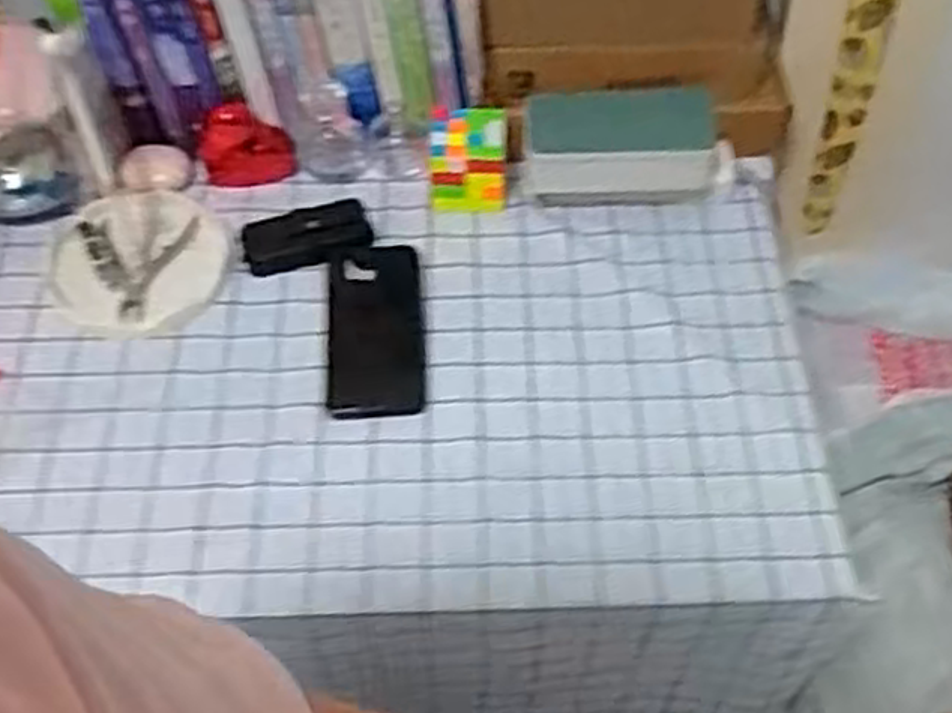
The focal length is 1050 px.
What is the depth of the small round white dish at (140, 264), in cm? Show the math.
Edges: (48, 263), (231, 263)
True span ≈ 14.8 cm
Span in pixels = 231 - 48 = 183 px
Distance from the camera = focal length * true span / span in pixels = 1050 * 14.8 / 183 = 84.9 cm
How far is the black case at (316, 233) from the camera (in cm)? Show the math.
Edges: (241, 252), (372, 224)
True span ≈ 11.1 cm
Span in pixels = sqrt((372 - 241)^2 + (252 - 224)^2) = 134 px
Distance from the camera = focal length * true span / span in pixels = 1050 * 11.1 / 134 = 87.0 cm
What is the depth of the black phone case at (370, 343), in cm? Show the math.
Edges: (376, 245), (376, 420)
True span ≈ 13.8 cm
Span in pixels = 420 - 245 = 175 px
Distance from the camera = focal length * true span / span in pixels = 1050 * 13.8 / 175 = 82.8 cm
